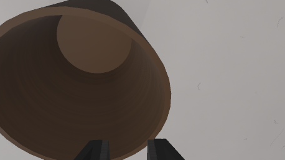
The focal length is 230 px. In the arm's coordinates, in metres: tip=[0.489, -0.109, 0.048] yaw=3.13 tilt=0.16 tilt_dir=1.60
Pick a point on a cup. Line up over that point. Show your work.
Cup: pixel (72, 81)
Where the gripper would land: (125, 39)
Gap right in the image ≈ -0.042 m
Gap up in the image ≈ -0.027 m
Image right, in the arm's axes = (cos(yaw), sin(yaw)) = (cos(3.13), sin(3.13)) = (-1.000, 0.012)
Image up, in the arm's axes = (-sin(yaw), cos(yaw)) = (-0.012, -1.000)
Move = gap right × image right + gap up × image up = -0.042 × (-1.000, 0.012) + (-0.027) × (-0.012, -1.000) = (0.042, 0.026) m
New position = tip + move = (0.489, -0.109) + (0.042, 0.026) = (0.531, -0.083) m
Length of the move = √(0.042² + 0.026²) = 0.049 m
Lined up to begin with (within 0.02 m)? 0.049 ≥ 0.02, so no
